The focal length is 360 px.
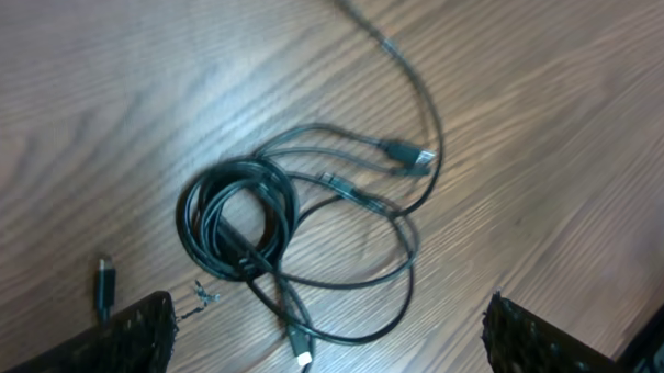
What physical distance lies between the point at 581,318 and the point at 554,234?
0.112m

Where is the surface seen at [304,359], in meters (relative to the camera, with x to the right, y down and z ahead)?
(-0.021, 0.131, 0.270)

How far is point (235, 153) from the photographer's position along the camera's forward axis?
10.04 inches

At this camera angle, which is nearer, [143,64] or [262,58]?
[143,64]

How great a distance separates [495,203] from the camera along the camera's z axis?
35.4 cm

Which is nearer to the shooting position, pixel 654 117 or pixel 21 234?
pixel 21 234

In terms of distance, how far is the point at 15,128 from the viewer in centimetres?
20.7

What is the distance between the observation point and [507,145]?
35.9cm

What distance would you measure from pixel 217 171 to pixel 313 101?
9.1 cm

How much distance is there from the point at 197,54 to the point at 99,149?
0.292 ft

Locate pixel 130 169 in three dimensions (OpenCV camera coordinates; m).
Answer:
(-0.130, -0.011, 0.230)

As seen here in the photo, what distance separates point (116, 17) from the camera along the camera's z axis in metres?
0.227

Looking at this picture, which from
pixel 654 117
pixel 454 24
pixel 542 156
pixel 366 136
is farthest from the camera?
pixel 654 117

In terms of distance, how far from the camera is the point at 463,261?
338mm

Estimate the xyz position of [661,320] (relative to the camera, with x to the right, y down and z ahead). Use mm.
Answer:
(431, 176, 460)

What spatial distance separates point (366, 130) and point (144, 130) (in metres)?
0.164

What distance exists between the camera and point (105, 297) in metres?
0.221

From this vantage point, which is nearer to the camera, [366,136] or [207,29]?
[207,29]

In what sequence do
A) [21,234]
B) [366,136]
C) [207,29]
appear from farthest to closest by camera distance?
[366,136], [207,29], [21,234]

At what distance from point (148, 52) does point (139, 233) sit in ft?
0.390

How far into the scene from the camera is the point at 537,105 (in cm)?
37.5

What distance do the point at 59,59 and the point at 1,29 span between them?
3.0 centimetres

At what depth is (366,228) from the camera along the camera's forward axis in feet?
0.974
